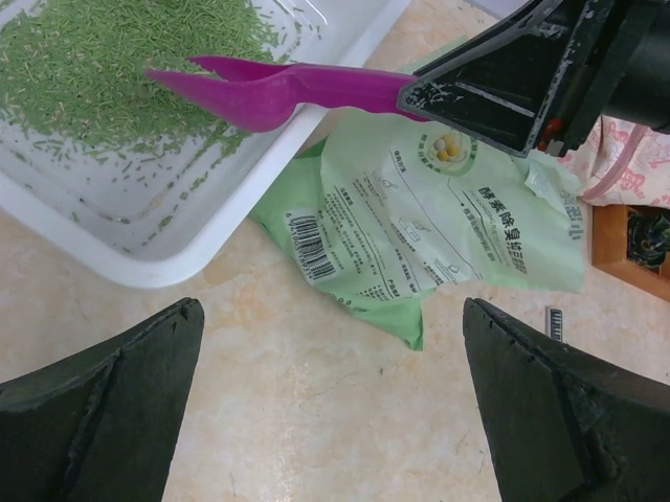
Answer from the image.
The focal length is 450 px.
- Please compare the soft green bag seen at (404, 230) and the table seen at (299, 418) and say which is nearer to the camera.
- The soft green bag.
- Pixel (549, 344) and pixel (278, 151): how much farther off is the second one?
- 201 mm.
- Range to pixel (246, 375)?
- 410 mm.
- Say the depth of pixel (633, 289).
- 719 mm.
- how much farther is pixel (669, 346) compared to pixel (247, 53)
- 268 mm.
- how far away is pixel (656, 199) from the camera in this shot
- 616 mm.
